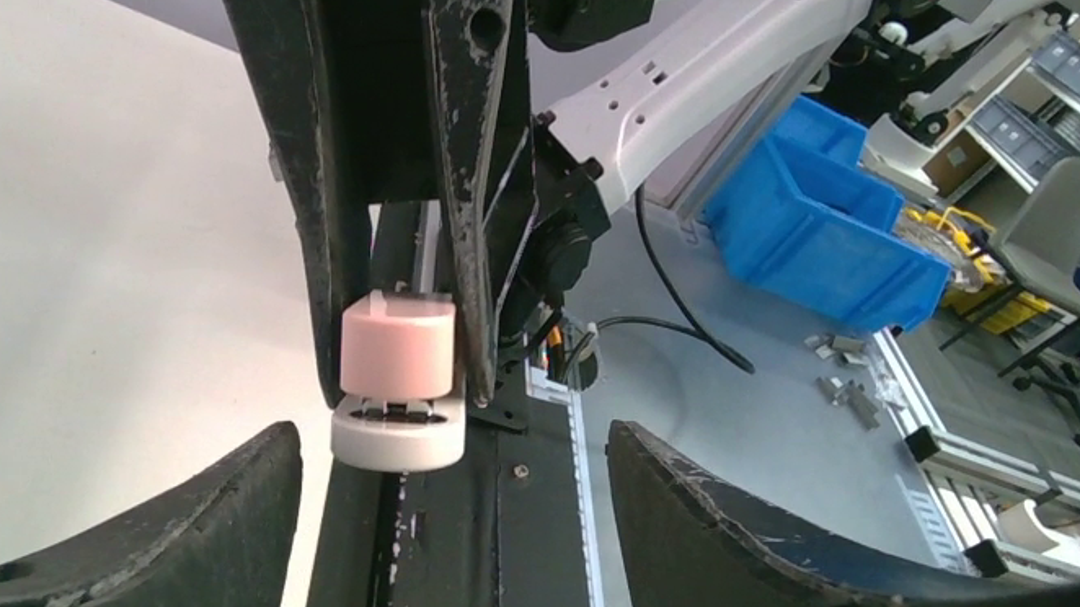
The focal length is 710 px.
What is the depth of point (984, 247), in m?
3.309
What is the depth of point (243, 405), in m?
0.397
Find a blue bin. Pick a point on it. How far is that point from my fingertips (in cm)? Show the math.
Where the fingertips would meet: pixel (454, 438), depth ~ 14.9 cm
Blue bin: pixel (801, 212), depth ~ 68.0 cm
Forward = object depth - fingertip depth = 68.0 - 14.9 = 53.1 cm
Right of the fingertips ~ 33.0 cm
Down from the fingertips ~ -15.7 cm
Straight-line distance = sqrt(forward**2 + right**2 + down**2) = sqrt(53.1**2 + 33.0**2 + (-15.7)**2) = 64.5 cm
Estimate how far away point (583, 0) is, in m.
0.260
